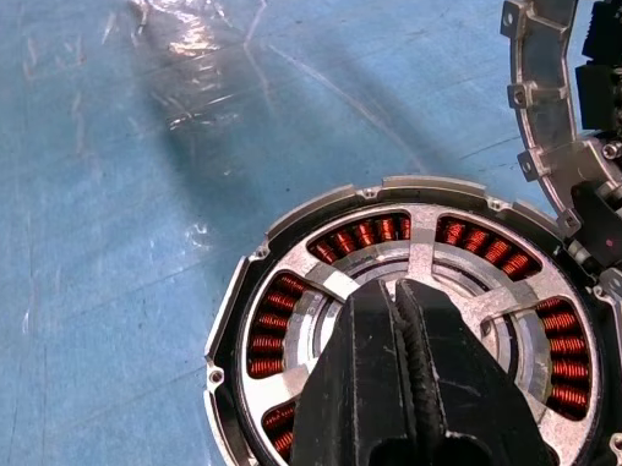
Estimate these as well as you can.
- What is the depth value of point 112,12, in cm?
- Approximately 28.8 cm.
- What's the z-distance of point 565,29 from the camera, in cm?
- Depth: 9.7 cm.
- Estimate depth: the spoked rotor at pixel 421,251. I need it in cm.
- Roughly 12.0 cm.
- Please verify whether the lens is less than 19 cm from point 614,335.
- Yep
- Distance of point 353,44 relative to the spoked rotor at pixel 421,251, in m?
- Looks like 0.145 m.
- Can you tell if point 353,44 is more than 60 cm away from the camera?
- Nope
